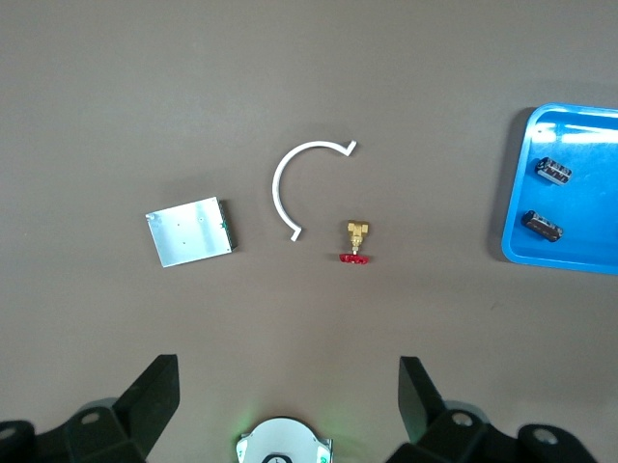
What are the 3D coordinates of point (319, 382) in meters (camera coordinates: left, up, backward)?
(-0.014, -0.288, -0.731)

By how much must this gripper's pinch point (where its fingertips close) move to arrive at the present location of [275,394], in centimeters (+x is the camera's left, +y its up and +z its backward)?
(6.2, -25.4, -57.5)

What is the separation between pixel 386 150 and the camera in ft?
2.10

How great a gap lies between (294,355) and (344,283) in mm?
175

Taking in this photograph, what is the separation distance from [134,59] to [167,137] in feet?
0.45

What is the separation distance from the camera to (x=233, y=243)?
0.68 meters

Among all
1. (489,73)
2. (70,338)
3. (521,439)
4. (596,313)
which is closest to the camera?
(521,439)

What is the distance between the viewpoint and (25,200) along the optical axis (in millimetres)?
684

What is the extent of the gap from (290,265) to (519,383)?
1.628 ft

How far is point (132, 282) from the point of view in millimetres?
707

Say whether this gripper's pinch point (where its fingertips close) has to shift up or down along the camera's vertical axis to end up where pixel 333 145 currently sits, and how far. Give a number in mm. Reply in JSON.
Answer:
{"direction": "up", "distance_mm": 212}

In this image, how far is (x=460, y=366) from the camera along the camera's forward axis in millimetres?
711

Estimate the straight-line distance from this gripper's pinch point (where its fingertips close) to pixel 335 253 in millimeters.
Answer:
518

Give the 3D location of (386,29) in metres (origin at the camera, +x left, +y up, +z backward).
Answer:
(-0.121, 0.335, -0.603)

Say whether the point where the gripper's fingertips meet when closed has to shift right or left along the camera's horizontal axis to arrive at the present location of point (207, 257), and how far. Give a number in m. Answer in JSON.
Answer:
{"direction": "left", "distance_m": 0.173}

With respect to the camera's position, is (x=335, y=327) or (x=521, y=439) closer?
(x=521, y=439)

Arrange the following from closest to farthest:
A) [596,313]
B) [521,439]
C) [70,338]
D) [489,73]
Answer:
[521,439], [489,73], [596,313], [70,338]

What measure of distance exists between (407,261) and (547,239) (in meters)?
0.24

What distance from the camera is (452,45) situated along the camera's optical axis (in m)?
0.60

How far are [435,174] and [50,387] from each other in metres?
0.86

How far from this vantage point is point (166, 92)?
0.64 m

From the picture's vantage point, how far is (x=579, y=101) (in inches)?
24.07

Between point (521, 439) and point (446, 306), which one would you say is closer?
point (521, 439)

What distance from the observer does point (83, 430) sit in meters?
0.10

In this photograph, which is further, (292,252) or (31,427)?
(292,252)

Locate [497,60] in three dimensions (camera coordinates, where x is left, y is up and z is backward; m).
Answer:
(-0.303, 0.286, -0.604)

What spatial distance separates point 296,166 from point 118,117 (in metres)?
0.32
